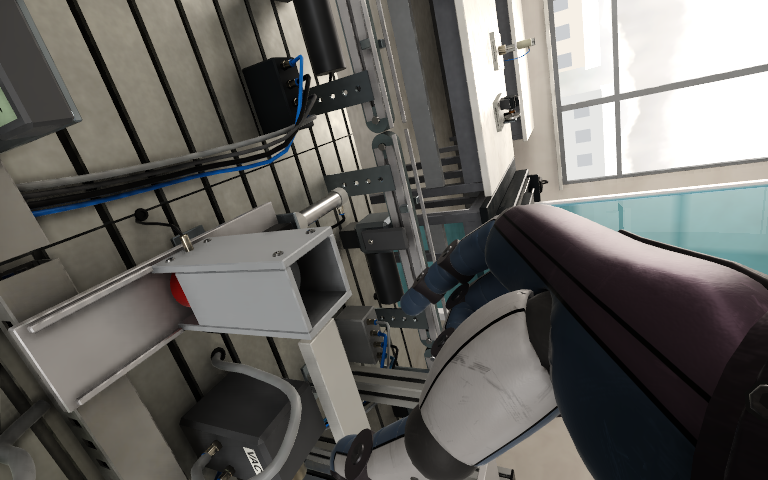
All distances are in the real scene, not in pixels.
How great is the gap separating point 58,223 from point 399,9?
4.730 ft

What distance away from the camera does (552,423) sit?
4.229 meters

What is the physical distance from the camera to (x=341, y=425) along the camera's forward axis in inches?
14.20

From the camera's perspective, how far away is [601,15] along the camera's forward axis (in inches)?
224.37

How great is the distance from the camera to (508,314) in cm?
7.5

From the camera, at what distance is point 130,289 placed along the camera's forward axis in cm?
25.8

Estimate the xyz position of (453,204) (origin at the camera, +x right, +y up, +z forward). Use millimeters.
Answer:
(428, 219, 2324)

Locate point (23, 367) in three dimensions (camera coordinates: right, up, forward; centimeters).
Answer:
(-24.1, -8.5, 25.2)

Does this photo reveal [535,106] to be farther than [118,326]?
Yes

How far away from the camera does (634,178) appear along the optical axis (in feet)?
11.014

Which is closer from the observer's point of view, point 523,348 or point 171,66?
point 523,348

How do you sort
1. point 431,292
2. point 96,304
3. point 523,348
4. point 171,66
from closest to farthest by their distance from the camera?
point 523,348 → point 431,292 → point 96,304 → point 171,66

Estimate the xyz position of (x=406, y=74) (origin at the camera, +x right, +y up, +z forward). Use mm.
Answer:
(89, 653, 1489)

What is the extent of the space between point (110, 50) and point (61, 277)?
193mm

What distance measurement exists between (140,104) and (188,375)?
25.4cm

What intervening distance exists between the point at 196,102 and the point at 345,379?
1.030 ft

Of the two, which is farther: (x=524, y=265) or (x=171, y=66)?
(x=171, y=66)

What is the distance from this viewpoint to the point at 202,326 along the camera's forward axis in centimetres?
27.2

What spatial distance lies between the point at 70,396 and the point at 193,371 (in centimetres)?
13.8

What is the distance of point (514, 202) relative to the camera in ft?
5.312

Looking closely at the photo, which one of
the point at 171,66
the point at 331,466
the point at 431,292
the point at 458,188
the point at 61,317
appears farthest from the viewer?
the point at 458,188

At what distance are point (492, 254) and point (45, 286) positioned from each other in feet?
0.912

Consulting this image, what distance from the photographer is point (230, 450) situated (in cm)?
31.8
